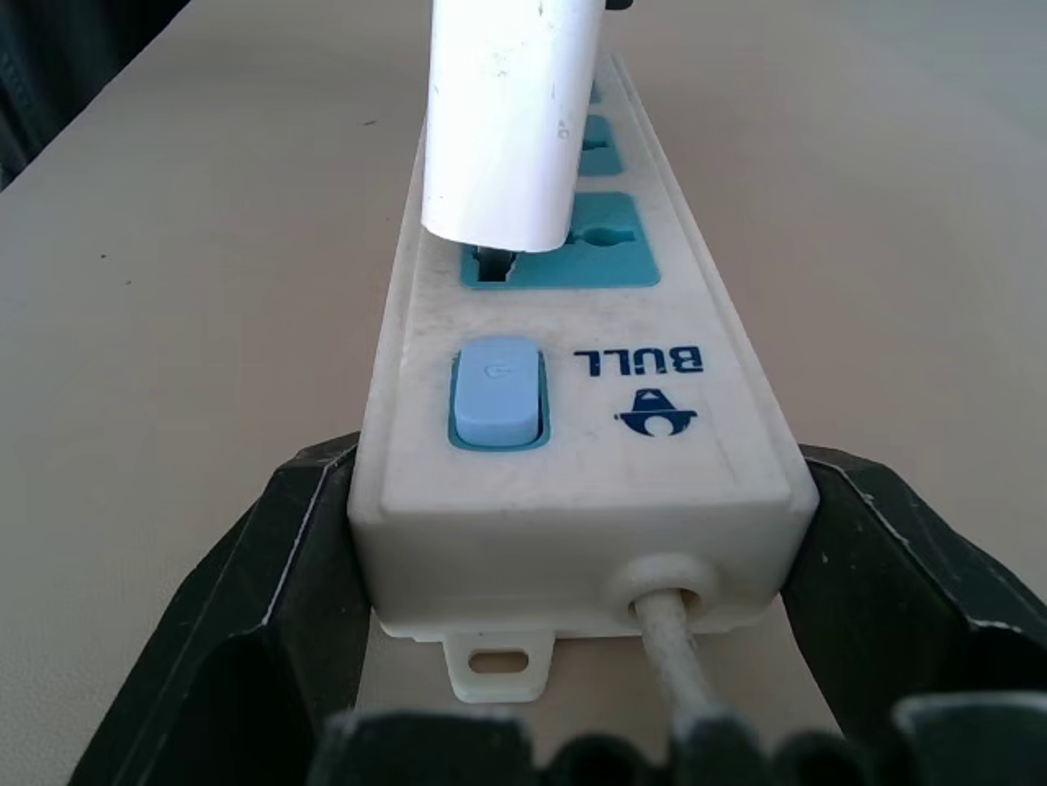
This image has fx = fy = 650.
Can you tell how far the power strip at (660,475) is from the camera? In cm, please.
Depth: 7.5 cm.
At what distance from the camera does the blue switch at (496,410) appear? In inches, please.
Approximately 3.1 in.
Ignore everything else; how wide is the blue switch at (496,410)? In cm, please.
Somewhere near 1.0 cm.
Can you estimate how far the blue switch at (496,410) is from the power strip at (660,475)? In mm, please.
Roughly 21 mm in a straight line.
